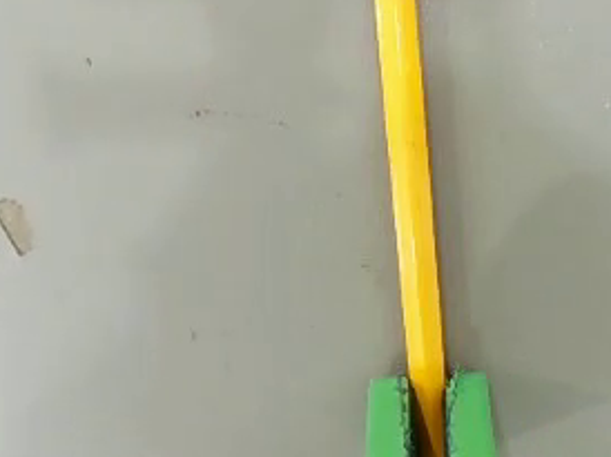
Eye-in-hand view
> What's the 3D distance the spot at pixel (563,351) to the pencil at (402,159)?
51 millimetres.
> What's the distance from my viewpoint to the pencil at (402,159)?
142 millimetres.
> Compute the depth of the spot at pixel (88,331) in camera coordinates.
167 millimetres.
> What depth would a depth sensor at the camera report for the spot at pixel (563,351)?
154 millimetres.
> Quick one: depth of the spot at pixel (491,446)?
125 millimetres.
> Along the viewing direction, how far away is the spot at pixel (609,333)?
151 millimetres.
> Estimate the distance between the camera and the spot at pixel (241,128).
149 millimetres.
